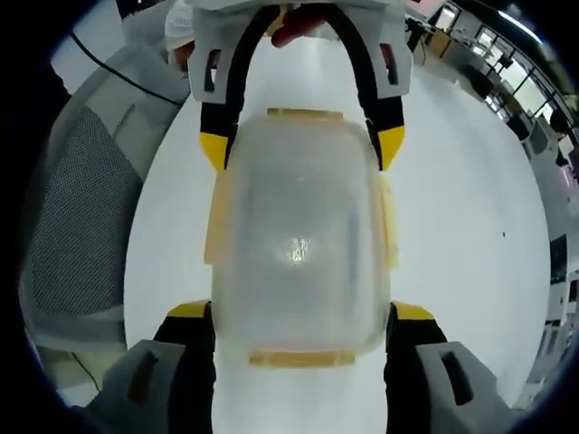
Of the point at <405, 274> and the point at <181, 315>, which sits deeper in the scene?
(A) the point at <181, 315> (B) the point at <405, 274>

B

In three-dimensional space, how far apart are the point at <210, 79> and the point at <405, 274>?
(A) 5.5 cm (B) 11.3 cm (C) 23.0 cm (D) 2.7 cm

C

What is the distance between the camera and the point at <210, 79>?
(A) 16.2 cm (B) 4.9 cm (C) 7.4 cm (D) 10.9 cm

C

How far back is the point at <156, 172> relative to the point at <279, 201>, as seen by the camera?
(A) 46.2 cm (B) 25.2 cm (C) 13.8 cm (D) 7.5 cm

D

Is the camera more than 26 cm away from the point at <433, 292>?
(A) Yes (B) No

B

For this image, is the point at <333, 178> less than 30 cm away from the camera?
(A) Yes (B) No

A

How far do you reckon the point at <181, 315> is from the point at <156, 172>?
(A) 21.1 cm (B) 42.1 cm

A

